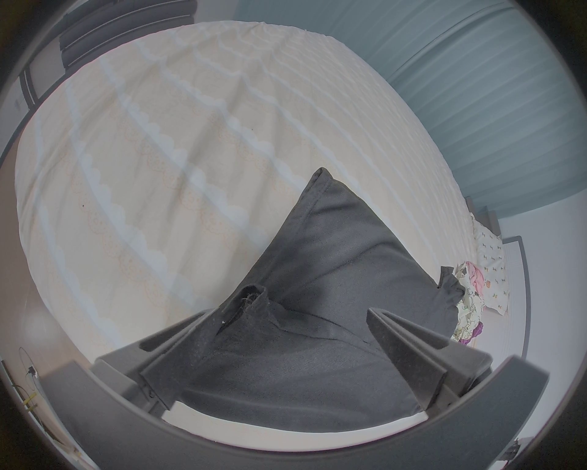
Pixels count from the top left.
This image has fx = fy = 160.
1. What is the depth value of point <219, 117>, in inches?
Approximately 5.8 in.
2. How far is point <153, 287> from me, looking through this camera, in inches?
Maybe 3.8 in.
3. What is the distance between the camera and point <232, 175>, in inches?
It's about 5.6 in away.
